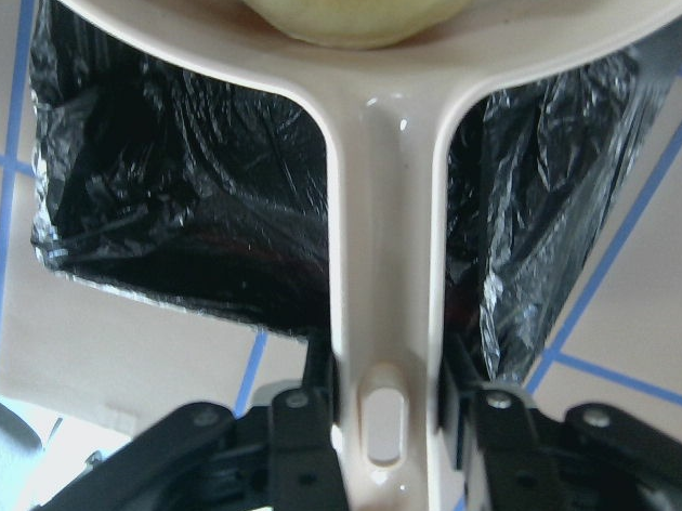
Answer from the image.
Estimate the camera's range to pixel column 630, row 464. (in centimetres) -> Approx. 9.1 centimetres
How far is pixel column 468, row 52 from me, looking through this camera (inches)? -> Approx. 5.4 inches
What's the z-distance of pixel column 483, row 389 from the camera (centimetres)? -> Approx. 11.2 centimetres
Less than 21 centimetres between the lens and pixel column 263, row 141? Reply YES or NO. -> NO
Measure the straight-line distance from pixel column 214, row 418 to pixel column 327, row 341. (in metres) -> Approx. 0.051 metres
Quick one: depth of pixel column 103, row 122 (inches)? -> Approx. 11.4 inches
